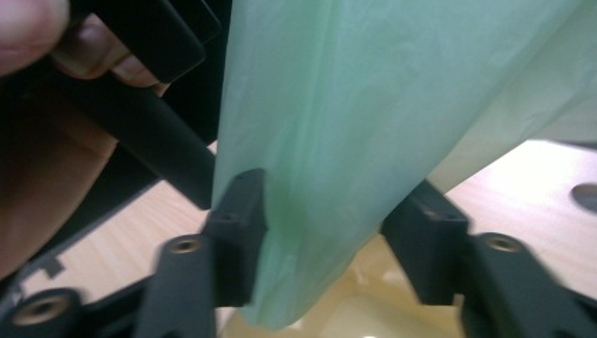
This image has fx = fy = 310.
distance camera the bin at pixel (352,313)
The distance from the camera to the bin at pixel (352,313) is 0.301 m.
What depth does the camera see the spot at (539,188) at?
The depth of the spot at (539,188) is 0.364 m.
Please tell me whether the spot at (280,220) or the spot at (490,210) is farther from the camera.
Of the spot at (280,220) and the spot at (490,210), the more remote from the camera is the spot at (490,210).
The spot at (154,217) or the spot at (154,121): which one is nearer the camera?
In the depth comparison of the spot at (154,217) and the spot at (154,121), the closer one is the spot at (154,121).
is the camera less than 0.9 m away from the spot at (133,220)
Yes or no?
yes
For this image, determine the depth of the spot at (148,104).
The spot at (148,104) sits 0.127 m from the camera.
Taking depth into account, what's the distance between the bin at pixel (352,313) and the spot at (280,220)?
Measured point to point, the bin at pixel (352,313) and the spot at (280,220) are 0.248 m apart.
